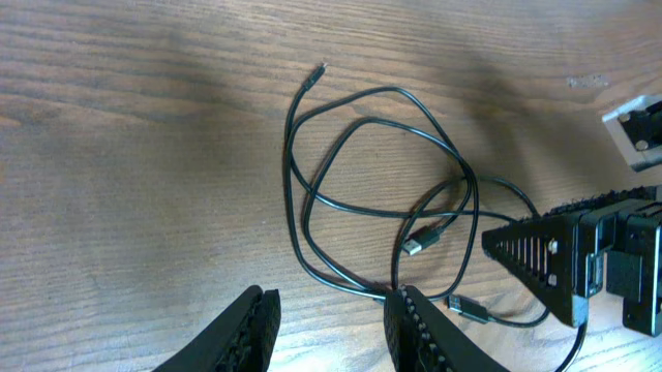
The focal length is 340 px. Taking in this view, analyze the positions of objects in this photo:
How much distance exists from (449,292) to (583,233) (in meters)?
0.137

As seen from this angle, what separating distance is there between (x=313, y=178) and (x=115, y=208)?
0.467ft

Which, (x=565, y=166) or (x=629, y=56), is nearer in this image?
(x=565, y=166)

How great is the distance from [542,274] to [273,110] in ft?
0.745

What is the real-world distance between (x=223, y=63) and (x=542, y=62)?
38.1 centimetres

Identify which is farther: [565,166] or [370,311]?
[565,166]

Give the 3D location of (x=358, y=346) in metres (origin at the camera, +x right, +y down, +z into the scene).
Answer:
(0.019, 0.124, 0.259)

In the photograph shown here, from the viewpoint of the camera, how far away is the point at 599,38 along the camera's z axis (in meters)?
0.471

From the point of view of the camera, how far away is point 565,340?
0.332 m

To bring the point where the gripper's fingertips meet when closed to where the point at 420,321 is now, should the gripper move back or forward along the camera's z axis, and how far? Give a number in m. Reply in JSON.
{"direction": "back", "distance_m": 0.019}

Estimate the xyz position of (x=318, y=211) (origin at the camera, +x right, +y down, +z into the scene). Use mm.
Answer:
(-13, 20, 272)

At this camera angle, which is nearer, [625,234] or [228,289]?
[625,234]

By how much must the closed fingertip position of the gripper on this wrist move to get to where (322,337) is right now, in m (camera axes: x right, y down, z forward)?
(-0.008, 0.079, 0.156)

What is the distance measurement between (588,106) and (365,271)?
37.8cm

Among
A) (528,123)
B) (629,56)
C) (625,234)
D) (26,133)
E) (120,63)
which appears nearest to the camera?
(625,234)

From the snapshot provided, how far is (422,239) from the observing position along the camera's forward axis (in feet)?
0.962

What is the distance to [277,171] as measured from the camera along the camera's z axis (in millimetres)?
268

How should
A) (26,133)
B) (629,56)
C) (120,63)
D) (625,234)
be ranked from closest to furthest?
1. (625,234)
2. (26,133)
3. (120,63)
4. (629,56)

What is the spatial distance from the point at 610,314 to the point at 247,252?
1.286ft

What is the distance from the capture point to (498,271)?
32.1cm

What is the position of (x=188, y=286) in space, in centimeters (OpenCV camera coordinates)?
(-9.9, 6.8, 22.8)

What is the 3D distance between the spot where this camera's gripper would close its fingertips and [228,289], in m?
0.164

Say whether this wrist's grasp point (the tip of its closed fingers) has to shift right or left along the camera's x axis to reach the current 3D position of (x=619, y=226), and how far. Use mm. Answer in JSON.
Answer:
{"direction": "right", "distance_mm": 157}

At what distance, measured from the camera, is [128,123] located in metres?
0.237

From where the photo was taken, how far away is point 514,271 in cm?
23.0

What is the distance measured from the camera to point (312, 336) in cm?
24.9

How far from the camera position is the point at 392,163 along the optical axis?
12.05 inches
